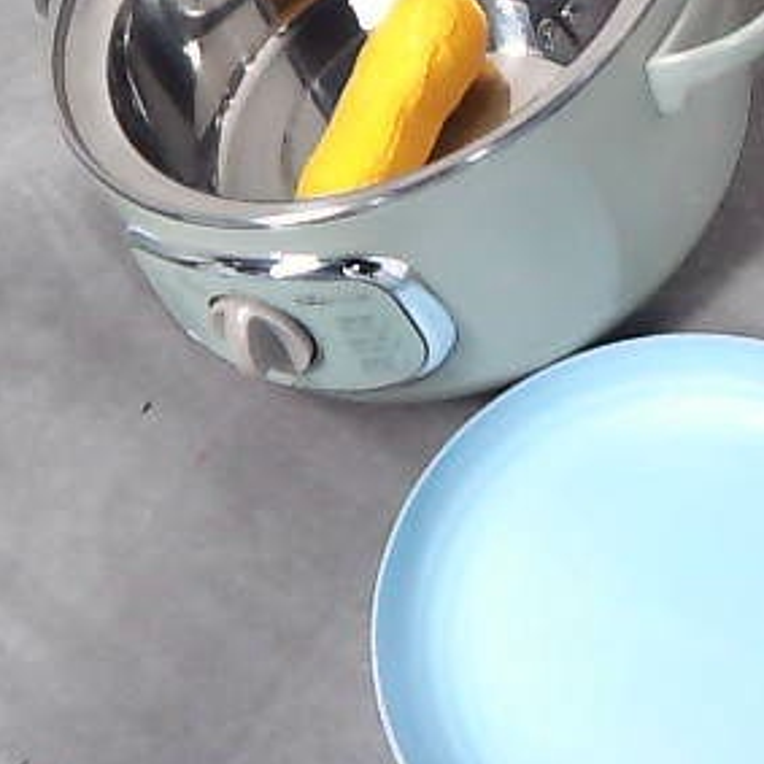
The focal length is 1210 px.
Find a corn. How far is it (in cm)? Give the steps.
Pixel: (417, 66)
Endpoints: (351, 75), (442, 129)
Size in pixels = √((442 − 351)² + (129 − 75)²) = 106 px
Physical size ≈ 3.9 cm
Depth = focal length × physical size / size in pixels = 1210 × 3.9 / 106 = 44.5 cm
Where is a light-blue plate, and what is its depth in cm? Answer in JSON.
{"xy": [614, 552], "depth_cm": 42.5}
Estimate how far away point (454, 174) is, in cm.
36.3
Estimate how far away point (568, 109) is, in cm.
36.1
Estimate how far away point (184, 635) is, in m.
0.476
